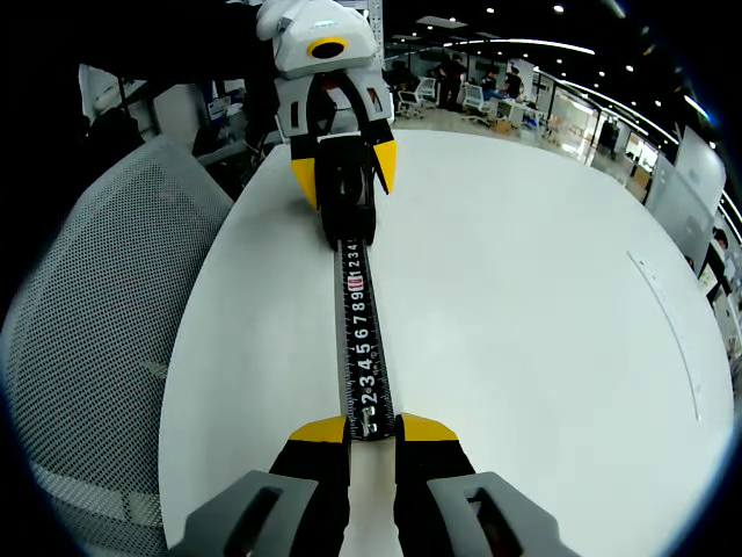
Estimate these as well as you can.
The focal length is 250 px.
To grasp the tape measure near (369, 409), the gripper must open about 23 mm.
